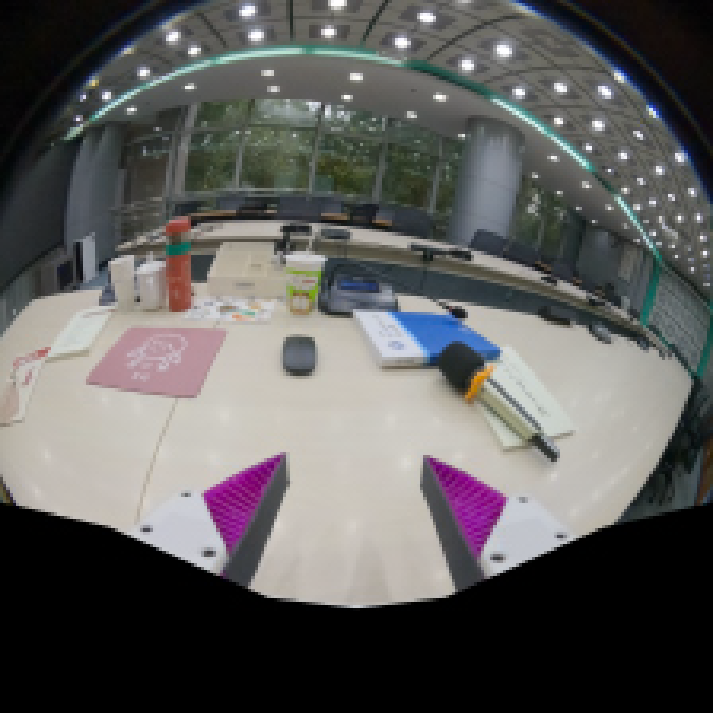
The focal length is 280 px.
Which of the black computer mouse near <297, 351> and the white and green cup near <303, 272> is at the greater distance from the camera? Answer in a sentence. Seen from the camera, of the black computer mouse near <297, 351> and the white and green cup near <303, 272> the further one is the white and green cup.
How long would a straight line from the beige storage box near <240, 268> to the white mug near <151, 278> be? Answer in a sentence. The segment joining the beige storage box near <240, 268> and the white mug near <151, 278> has a length of 10 inches.
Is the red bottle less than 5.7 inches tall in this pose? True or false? False.
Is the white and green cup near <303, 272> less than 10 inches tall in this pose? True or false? True.
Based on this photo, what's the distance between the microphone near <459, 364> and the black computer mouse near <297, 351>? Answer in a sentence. The 3D distance between the microphone near <459, 364> and the black computer mouse near <297, 351> comes to 11 inches.
